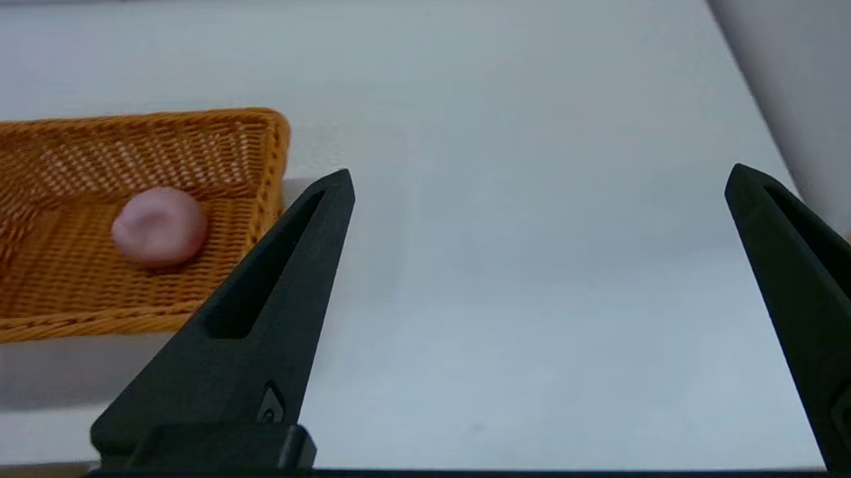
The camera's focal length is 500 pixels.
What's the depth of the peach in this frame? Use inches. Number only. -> 16.5
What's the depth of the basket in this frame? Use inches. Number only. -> 17.5
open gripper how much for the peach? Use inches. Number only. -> 2.8
